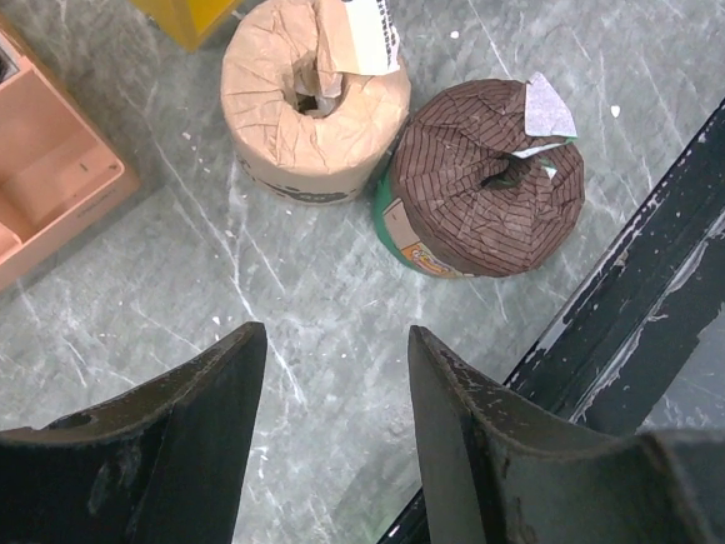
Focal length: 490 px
### Estimate the distance between the camera and the surface at (321, 0). Answer in a sentence.
It's 27 centimeters away.

### I'd like the distance from the camera to the surface at (374, 258). Tell me briefly.
40 centimeters.

### For this image, determine the depth of the surface at (306, 405). Tell me briefly.
Close to 38 centimeters.

### Order the surface at (413, 540) and the surface at (709, 504) by distance to the camera: which is closest? Answer in a sentence.
The surface at (709, 504) sits closer.

### Is the surface at (140, 425) in excess of 3 centimeters from the lens?
Yep.

### How far does the surface at (296, 418) sit from the surface at (140, 425)? Tell me briefly.
Best guess: 32 centimeters.

### Depth estimate for the surface at (296, 418), please. Answer in a sentence.
It's 38 centimeters away.

